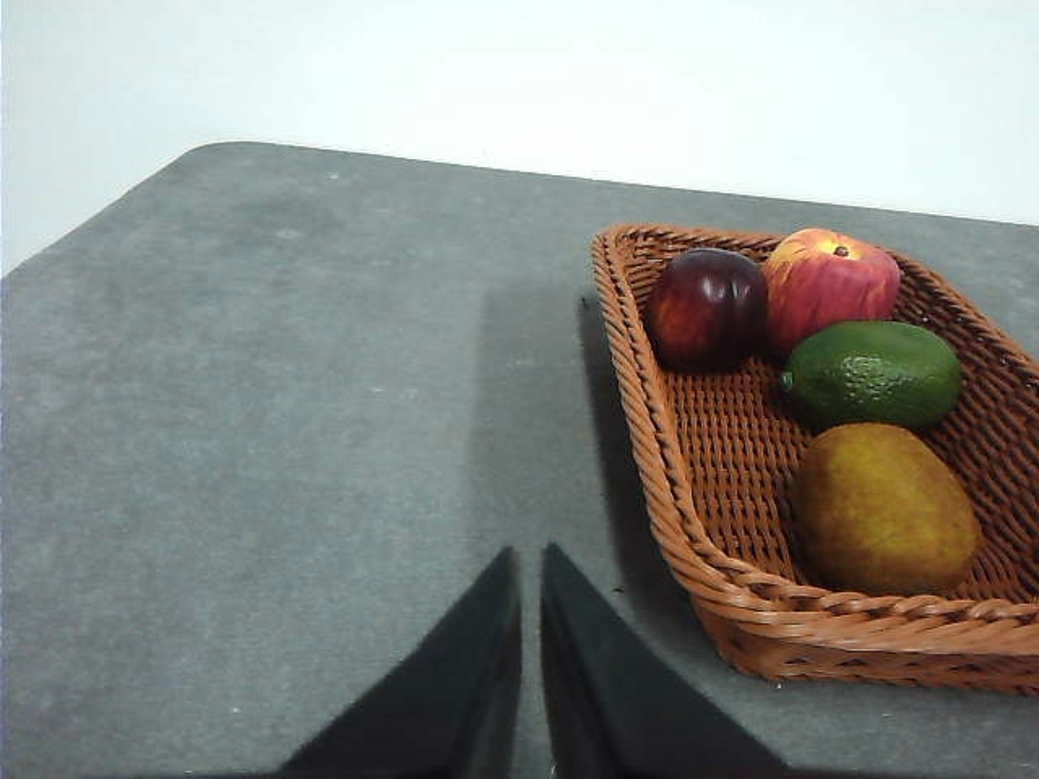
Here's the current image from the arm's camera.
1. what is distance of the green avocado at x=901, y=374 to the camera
336 millimeters.
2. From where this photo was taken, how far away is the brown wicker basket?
341 millimeters.
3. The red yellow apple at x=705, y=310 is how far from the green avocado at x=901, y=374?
94 millimeters.
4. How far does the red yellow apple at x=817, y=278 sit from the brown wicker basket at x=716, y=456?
112 millimeters.
